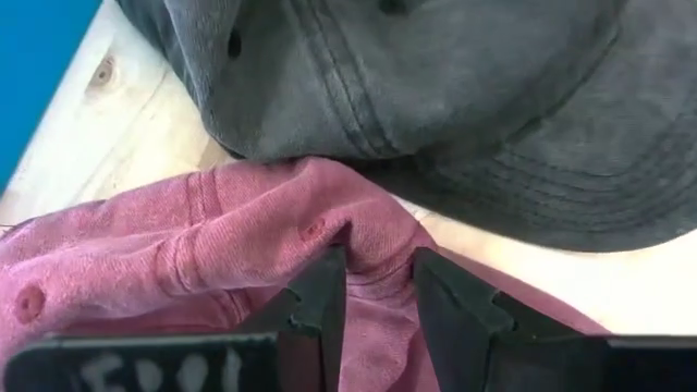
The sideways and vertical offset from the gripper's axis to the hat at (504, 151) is two inches right and one inch up.
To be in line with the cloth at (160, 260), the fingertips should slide three inches left.
